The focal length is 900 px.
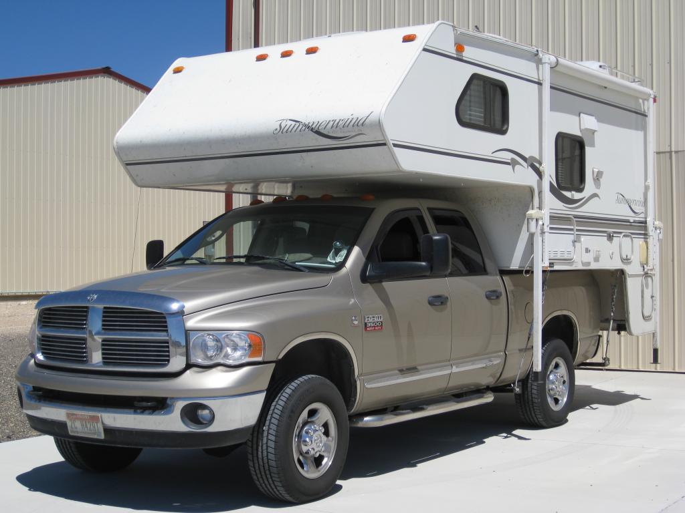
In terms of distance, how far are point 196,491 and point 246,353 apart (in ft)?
4.66

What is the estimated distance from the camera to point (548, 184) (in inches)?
318

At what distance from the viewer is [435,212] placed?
7.45 metres

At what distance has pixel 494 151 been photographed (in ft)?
24.4

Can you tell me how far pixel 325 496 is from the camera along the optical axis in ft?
19.8

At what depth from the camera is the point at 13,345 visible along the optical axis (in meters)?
17.3

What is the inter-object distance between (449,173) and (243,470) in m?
2.80

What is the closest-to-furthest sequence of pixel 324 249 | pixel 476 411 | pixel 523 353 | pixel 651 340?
pixel 324 249, pixel 523 353, pixel 476 411, pixel 651 340

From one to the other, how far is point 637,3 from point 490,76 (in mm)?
5654

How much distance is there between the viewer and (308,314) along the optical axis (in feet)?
19.4

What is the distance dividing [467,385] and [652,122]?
14.2ft

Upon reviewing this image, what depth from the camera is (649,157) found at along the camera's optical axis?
9922 millimetres

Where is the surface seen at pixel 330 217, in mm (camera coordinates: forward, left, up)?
(6945, 90, 302)

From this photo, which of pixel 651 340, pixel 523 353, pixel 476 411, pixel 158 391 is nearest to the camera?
pixel 158 391

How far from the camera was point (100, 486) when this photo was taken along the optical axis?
6.48 m

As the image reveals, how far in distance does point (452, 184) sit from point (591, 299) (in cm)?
274

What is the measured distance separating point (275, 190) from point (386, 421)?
2.72 metres

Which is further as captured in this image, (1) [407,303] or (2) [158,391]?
(1) [407,303]

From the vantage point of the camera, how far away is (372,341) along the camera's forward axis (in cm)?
641

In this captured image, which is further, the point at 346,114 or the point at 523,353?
the point at 523,353

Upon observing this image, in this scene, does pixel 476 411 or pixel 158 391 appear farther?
pixel 476 411

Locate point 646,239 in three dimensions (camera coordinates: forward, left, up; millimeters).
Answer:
(9836, -3317, 186)

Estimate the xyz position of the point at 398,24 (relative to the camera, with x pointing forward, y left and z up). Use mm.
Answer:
(13469, -835, 3473)
